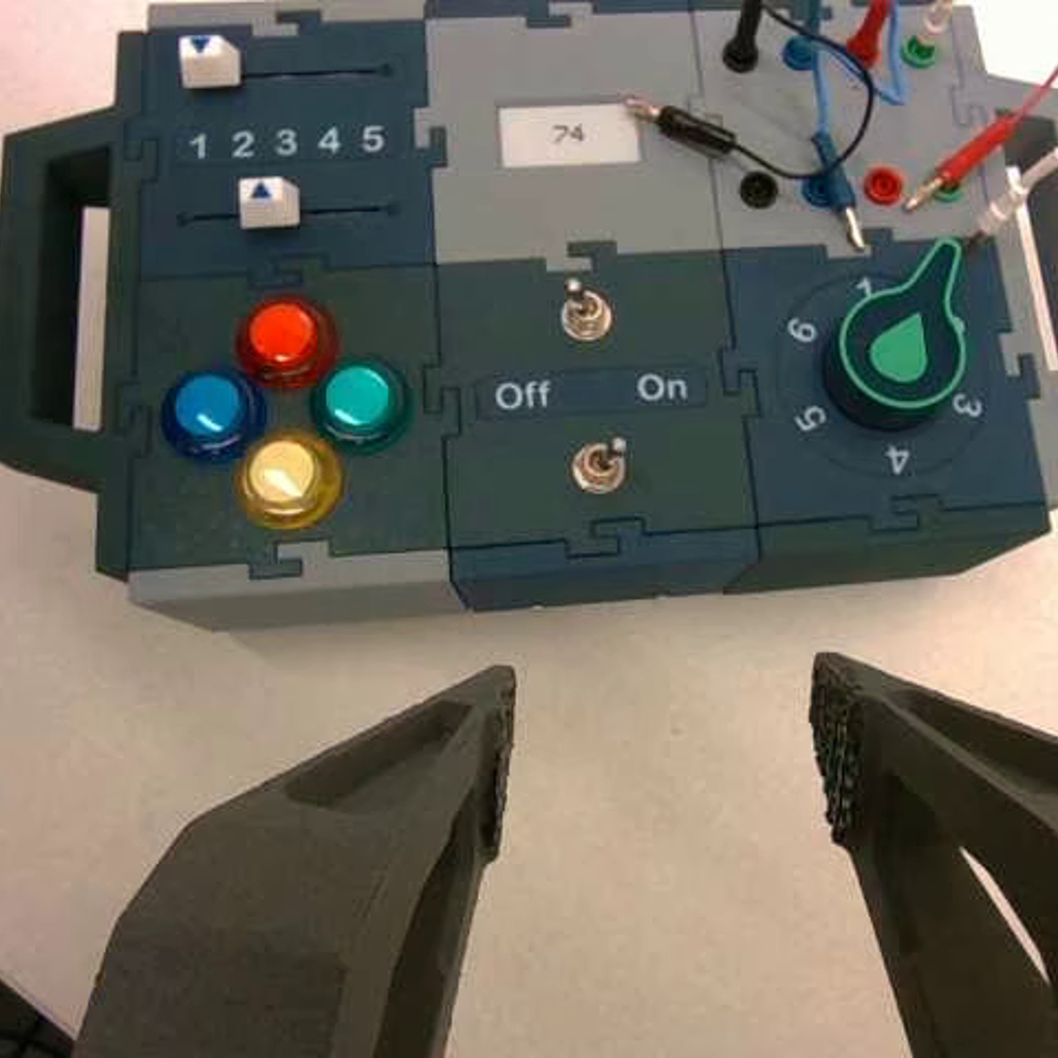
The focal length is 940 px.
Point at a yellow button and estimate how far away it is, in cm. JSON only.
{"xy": [289, 472], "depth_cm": 28.9}
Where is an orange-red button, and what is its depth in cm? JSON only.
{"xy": [289, 336], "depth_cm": 29.8}
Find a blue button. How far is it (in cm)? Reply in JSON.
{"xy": [210, 406], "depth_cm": 29.1}
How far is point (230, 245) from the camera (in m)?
0.31
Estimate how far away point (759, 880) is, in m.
0.36
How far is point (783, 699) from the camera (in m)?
0.37
